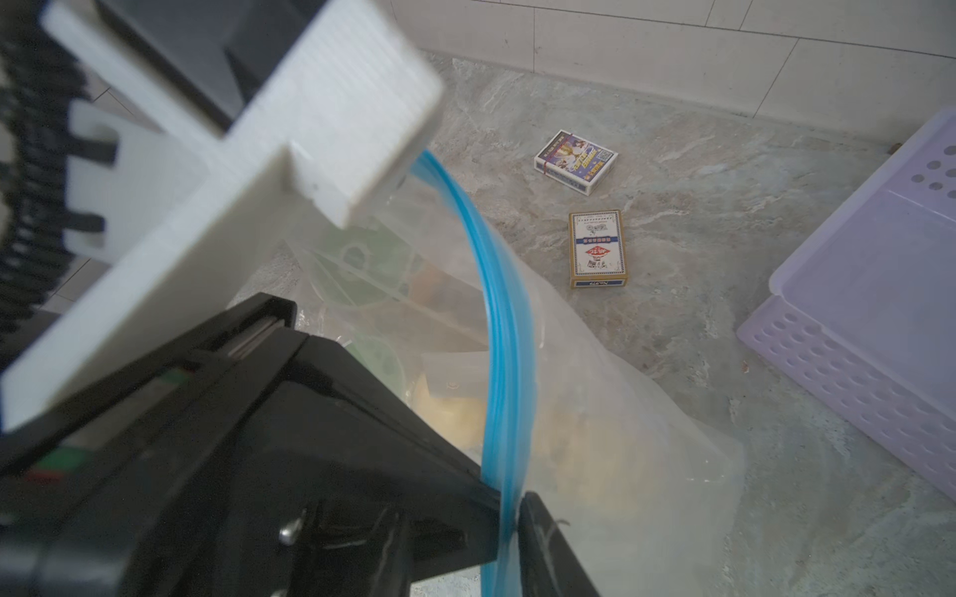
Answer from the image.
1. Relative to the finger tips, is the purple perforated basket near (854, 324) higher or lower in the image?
In the image, the purple perforated basket near (854, 324) appears higher than the finger tips.
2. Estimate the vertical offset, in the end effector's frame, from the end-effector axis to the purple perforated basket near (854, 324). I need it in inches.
The gripper should go 2.4 inches down.
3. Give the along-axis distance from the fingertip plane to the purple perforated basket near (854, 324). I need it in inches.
Around 8.7 inches forward.
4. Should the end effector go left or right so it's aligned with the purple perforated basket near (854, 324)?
Pretty sure it's right.
